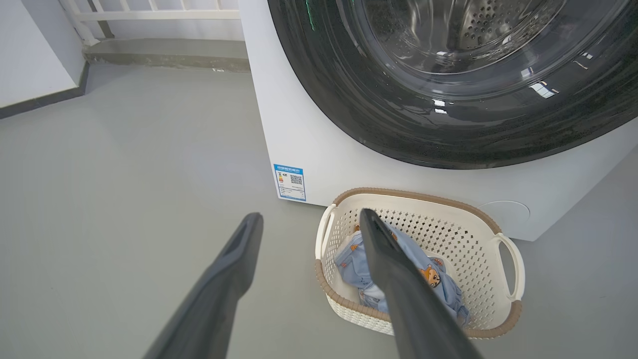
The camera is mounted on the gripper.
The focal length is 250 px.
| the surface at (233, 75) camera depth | 107.2 cm |
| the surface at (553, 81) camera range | 27.7 cm |
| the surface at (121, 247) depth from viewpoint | 52.5 cm |
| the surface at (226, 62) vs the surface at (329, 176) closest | The surface at (329, 176) |
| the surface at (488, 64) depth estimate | 31.9 cm |
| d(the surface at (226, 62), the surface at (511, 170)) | 105.4 cm |
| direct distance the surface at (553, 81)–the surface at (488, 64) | 7.5 cm |
